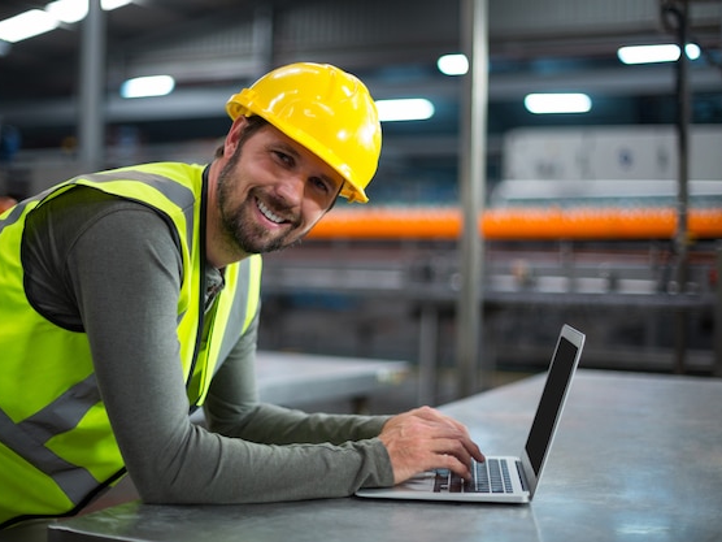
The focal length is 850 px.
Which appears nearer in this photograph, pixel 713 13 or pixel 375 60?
pixel 713 13

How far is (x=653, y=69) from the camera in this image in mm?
10023

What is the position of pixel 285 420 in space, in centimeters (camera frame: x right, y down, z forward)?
(-14, 27, 152)

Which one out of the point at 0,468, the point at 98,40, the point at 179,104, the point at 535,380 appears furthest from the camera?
the point at 179,104

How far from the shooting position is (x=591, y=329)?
23.6 ft

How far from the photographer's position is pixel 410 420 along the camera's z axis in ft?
3.91

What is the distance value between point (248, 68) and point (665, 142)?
6.40 meters

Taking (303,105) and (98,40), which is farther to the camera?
(98,40)

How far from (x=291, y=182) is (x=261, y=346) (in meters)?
7.59

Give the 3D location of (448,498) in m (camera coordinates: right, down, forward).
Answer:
(0.11, 0.29, 1.07)

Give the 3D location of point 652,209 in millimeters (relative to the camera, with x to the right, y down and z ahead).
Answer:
(2283, -478, 6657)

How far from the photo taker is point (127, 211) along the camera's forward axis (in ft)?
3.51

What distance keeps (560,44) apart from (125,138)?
756 cm

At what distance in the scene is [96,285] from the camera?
1039mm

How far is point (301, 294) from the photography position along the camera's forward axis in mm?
7782

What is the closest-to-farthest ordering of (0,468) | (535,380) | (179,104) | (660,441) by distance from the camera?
(0,468)
(660,441)
(535,380)
(179,104)

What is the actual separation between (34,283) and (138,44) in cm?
1098

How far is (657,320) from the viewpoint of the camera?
697cm

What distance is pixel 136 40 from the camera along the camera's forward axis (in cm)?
1135

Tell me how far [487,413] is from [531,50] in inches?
304

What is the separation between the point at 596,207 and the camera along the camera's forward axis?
684 centimetres

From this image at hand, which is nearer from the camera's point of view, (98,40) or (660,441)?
(660,441)

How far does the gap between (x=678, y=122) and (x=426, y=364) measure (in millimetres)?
2321
